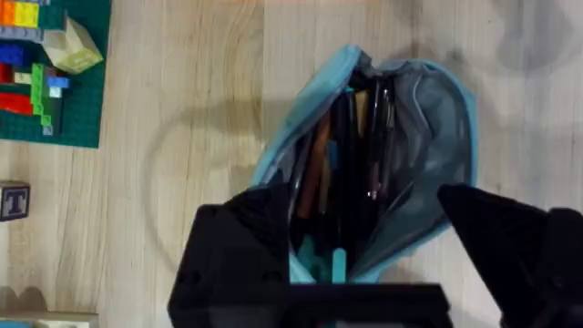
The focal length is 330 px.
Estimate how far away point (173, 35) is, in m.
0.29
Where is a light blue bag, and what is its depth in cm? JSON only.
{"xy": [433, 115], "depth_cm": 22.7}
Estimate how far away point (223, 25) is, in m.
0.29
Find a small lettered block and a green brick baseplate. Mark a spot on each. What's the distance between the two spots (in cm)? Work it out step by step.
Small lettered block: pixel (14, 200), depth ≈ 28.3 cm
Green brick baseplate: pixel (82, 117), depth ≈ 29.6 cm
Offset across the image ≈ 8.9 cm
Depth offset = 29.6 - 28.3 = 1.3 cm
Distance = sqrt(offset across the image^2 + depth offset^2) = sqrt(8.9^2 + 1.3^2) = 9.0 cm
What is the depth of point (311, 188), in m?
0.26
